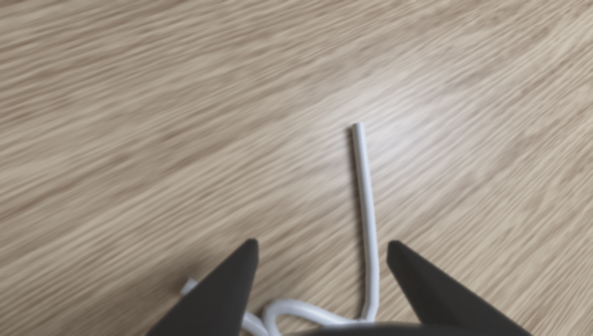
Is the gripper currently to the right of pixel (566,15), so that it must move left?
Nope
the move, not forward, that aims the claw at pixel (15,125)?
Left: 121 mm and up: 48 mm
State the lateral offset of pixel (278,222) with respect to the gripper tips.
Left: 19 mm
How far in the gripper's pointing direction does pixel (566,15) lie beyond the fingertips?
146 mm
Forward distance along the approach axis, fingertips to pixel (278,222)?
27 mm
